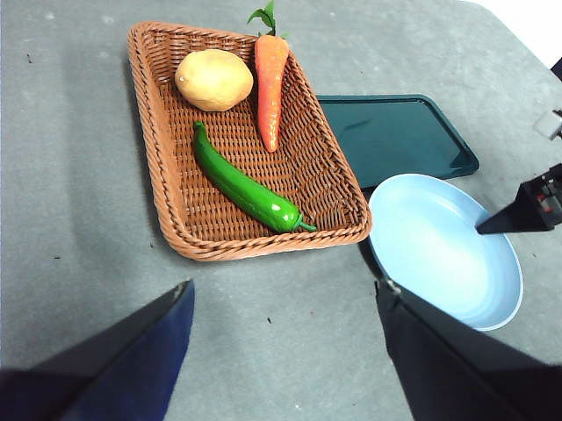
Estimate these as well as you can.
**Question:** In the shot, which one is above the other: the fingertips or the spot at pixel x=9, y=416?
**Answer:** the fingertips

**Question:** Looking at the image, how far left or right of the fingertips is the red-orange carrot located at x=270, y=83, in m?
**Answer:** 0.020 metres to the left

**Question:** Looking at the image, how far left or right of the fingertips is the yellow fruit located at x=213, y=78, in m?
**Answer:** 0.075 metres to the left

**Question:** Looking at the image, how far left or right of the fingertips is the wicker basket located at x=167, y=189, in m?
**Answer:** 0.099 metres to the left

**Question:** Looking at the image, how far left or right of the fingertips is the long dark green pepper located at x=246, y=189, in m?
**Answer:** 0.038 metres to the left

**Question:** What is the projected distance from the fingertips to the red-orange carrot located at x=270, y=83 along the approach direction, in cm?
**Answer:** around 35.4 centimetres

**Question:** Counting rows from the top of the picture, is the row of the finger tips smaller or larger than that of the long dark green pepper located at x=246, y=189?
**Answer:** larger

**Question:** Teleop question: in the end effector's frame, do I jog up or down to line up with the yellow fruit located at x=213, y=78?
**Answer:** up

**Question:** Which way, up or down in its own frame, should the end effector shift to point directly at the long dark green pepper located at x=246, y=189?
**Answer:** down

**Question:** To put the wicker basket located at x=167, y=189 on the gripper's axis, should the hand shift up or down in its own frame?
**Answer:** down

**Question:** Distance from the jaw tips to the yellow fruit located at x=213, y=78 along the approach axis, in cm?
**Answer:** around 31.4 centimetres

